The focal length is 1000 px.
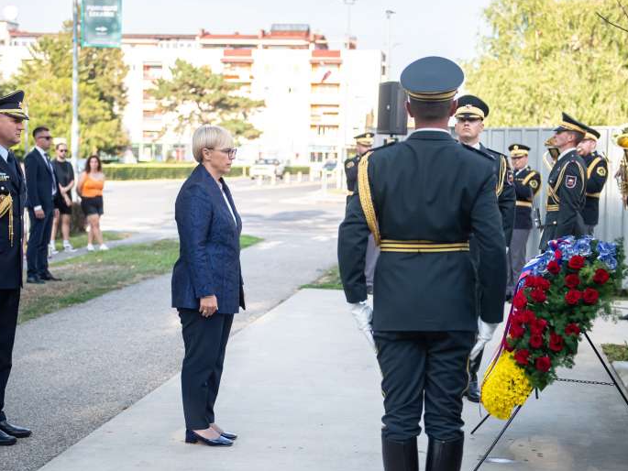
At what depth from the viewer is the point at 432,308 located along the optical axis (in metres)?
4.14

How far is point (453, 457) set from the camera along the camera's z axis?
418 cm

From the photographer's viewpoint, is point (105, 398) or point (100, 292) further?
point (100, 292)

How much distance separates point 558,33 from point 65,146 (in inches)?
1001

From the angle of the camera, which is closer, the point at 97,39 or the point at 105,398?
the point at 105,398

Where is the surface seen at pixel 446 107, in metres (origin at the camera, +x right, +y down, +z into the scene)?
(0.56, -0.54, 4.24)

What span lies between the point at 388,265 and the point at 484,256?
0.40 m

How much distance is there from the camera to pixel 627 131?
911cm

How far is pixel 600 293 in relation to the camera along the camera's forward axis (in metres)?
5.14

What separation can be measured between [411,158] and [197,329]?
211 centimetres

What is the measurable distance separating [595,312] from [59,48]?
77.5 metres

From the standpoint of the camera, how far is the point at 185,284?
5707 millimetres

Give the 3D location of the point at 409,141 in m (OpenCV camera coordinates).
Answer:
(0.40, -0.39, 4.21)

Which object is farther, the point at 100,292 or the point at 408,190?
the point at 100,292

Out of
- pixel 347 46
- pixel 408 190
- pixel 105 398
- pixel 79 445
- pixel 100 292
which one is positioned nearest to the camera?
pixel 408 190

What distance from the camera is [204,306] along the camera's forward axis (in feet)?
18.5

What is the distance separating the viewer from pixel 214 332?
5799 millimetres

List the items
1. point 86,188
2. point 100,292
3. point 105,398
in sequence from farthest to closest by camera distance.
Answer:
point 86,188, point 100,292, point 105,398

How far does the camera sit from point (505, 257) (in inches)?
164

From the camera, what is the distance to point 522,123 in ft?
116

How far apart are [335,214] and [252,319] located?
2157 centimetres

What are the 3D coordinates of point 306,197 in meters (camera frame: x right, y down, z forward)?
(-0.33, -1.72, 45.51)

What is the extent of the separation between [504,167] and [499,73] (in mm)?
29999
